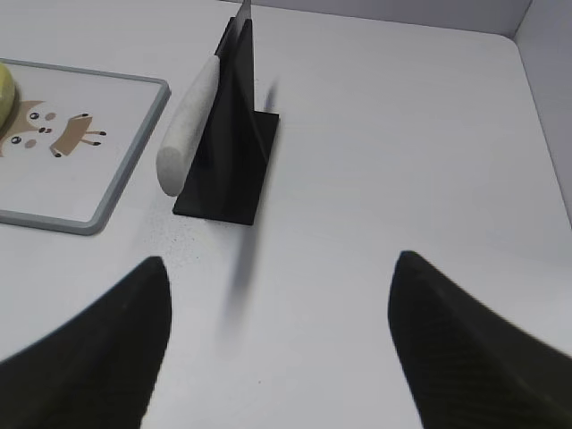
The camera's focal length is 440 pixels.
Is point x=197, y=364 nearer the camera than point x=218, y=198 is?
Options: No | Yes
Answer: Yes
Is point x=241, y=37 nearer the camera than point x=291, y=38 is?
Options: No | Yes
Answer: Yes
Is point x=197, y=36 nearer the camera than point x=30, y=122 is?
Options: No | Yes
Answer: No
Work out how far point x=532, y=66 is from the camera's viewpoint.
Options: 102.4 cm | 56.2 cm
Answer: 56.2 cm
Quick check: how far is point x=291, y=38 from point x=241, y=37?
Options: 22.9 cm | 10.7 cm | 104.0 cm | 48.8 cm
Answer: 22.9 cm
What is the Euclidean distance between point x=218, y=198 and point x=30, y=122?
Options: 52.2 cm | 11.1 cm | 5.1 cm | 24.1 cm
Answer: 24.1 cm
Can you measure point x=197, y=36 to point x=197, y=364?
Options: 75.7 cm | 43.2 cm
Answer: 43.2 cm
